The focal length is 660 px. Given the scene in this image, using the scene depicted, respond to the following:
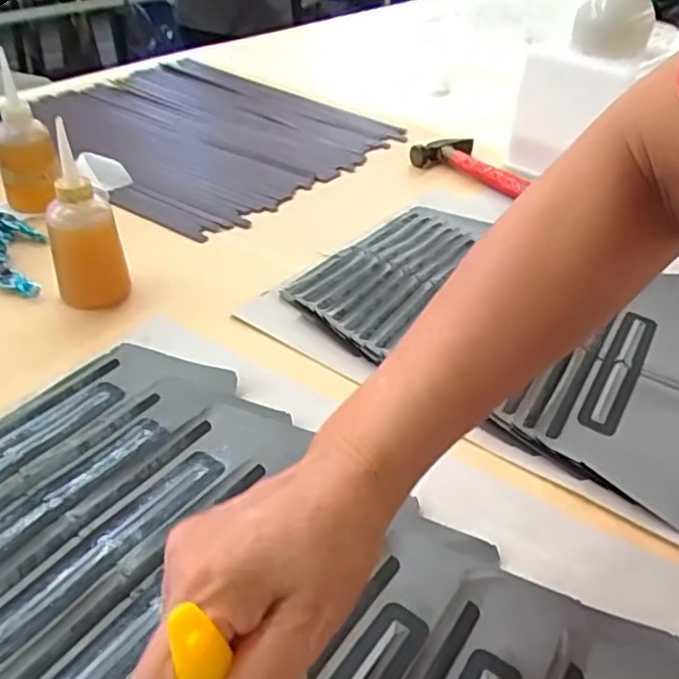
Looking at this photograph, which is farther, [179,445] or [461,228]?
[461,228]

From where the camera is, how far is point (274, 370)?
0.54m

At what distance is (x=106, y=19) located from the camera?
2407mm

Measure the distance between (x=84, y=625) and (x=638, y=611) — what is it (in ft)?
1.03

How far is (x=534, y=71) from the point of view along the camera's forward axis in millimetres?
736

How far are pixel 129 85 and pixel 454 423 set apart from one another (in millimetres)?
949

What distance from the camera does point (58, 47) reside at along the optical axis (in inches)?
97.41

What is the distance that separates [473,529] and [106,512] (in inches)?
9.35

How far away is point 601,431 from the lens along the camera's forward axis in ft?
1.63

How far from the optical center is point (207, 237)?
27.81 inches

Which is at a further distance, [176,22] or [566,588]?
[176,22]

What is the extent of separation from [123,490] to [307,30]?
1230 mm

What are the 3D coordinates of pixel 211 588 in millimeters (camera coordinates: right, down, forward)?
(-44, 86, 225)

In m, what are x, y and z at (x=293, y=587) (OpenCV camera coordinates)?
(-0.017, 0.090, 0.239)

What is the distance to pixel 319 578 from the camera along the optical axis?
24.3 centimetres

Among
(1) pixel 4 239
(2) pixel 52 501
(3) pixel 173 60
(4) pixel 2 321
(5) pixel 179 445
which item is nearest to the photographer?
(2) pixel 52 501

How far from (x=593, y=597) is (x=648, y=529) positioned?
0.07 metres

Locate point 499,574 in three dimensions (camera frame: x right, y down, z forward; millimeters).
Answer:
(98, 144, 400)

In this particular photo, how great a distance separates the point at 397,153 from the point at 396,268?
1.017 ft

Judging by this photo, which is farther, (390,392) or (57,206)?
(57,206)

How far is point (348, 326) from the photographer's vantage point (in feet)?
1.95

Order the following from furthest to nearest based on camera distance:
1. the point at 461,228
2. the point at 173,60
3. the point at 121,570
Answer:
the point at 173,60, the point at 461,228, the point at 121,570

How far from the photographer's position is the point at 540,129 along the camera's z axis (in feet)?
2.62
